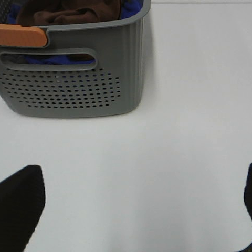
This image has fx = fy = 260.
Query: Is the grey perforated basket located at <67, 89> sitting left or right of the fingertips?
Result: Left, as far as I can tell.
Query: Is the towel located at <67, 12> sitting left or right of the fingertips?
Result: Left, as far as I can tell.
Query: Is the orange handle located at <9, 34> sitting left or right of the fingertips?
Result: Left, as far as I can tell.
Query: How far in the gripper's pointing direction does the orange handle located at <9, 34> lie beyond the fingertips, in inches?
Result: About 8 in.
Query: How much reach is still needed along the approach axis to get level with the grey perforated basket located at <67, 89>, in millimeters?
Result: Around 272 mm forward.
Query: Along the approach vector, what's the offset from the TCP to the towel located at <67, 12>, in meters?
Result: Around 0.35 m forward.
